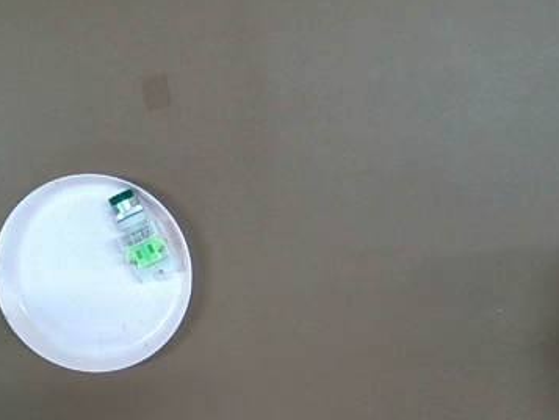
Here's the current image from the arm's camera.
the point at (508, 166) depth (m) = 0.58
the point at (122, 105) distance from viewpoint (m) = 0.56
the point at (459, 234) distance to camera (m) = 0.58
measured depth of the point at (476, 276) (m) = 0.59
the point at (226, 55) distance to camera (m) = 0.56
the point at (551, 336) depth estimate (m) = 0.59
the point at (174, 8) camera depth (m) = 0.56
